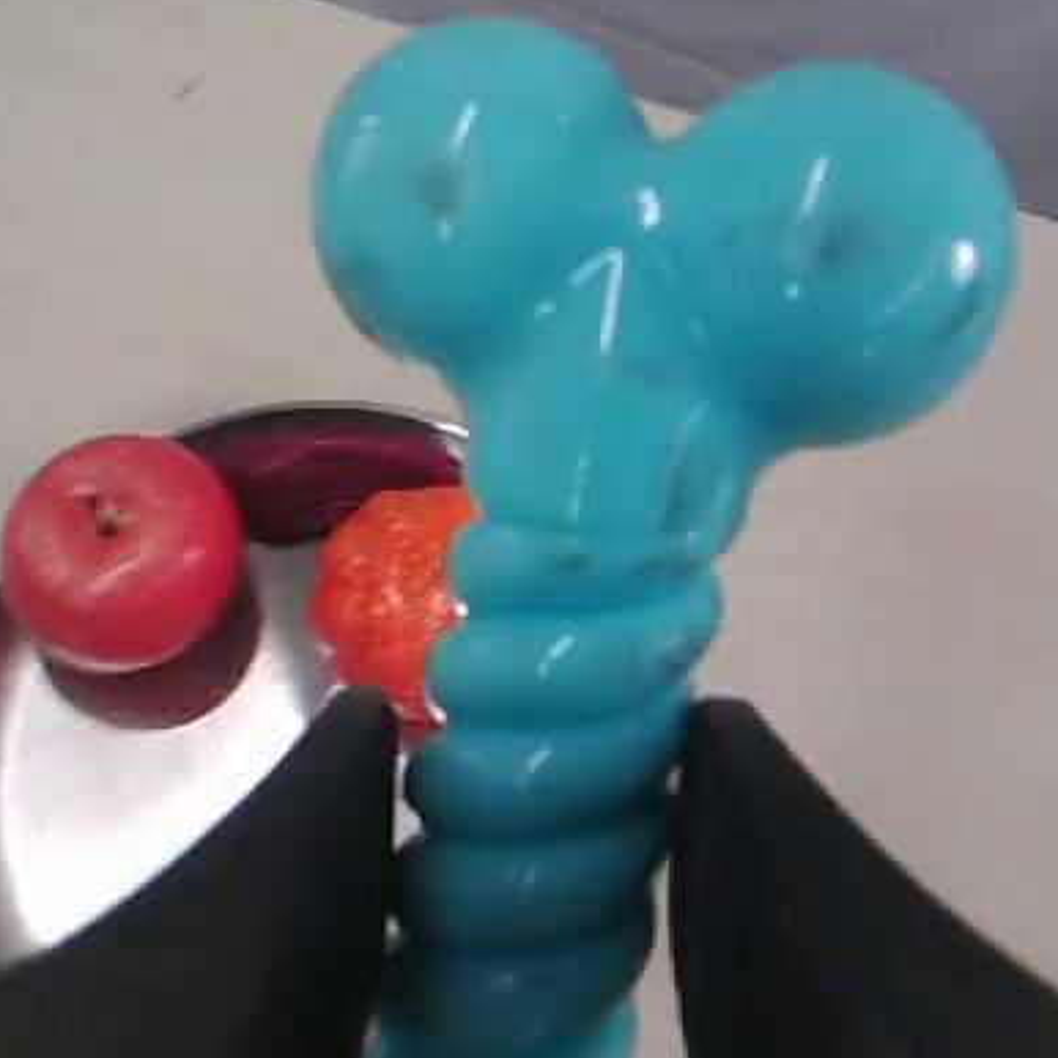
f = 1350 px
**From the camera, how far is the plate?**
0.478m

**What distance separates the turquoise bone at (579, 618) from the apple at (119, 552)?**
0.362m

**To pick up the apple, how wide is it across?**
0.079m

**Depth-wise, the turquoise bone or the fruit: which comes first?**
the turquoise bone

